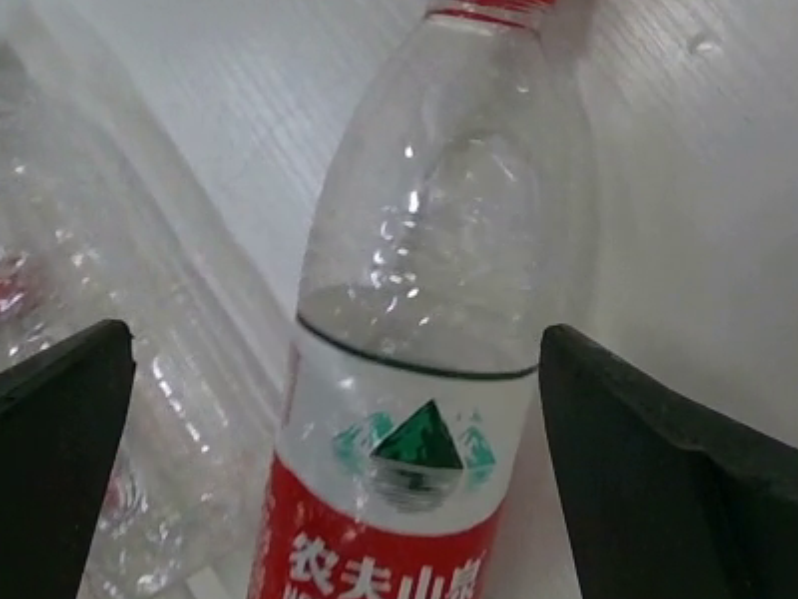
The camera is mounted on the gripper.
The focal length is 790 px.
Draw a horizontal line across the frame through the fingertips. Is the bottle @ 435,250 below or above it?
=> Above
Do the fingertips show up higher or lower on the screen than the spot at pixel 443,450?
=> Higher
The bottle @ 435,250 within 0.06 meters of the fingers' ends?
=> Yes
